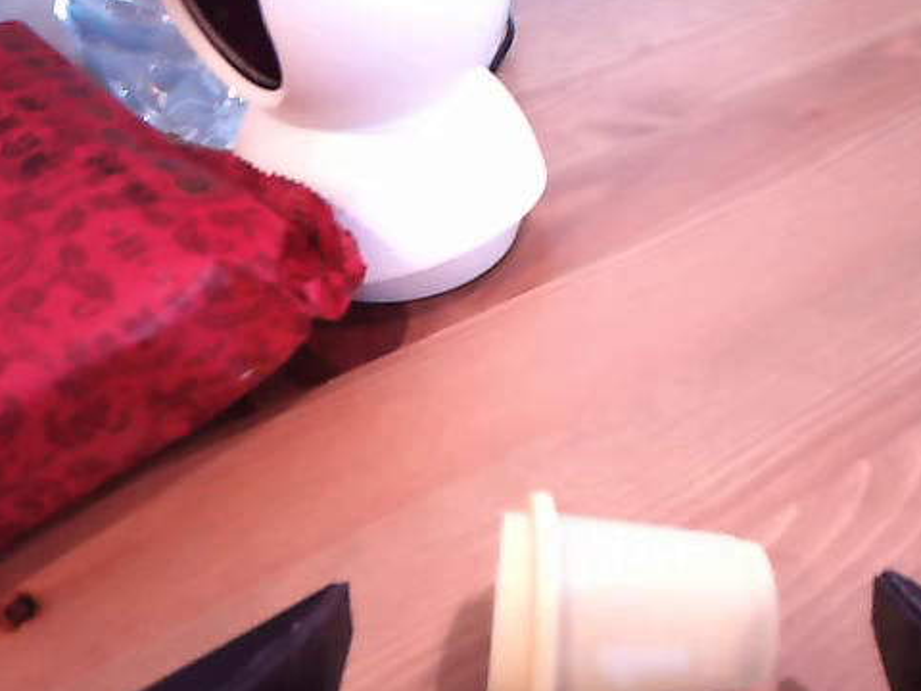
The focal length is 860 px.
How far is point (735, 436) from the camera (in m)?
0.188
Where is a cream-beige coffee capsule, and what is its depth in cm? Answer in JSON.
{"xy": [630, 615], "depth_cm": 12.8}
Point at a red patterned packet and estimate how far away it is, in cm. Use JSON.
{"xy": [106, 271], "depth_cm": 16.8}
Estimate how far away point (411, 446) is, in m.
0.192
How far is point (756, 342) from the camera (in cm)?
20.9
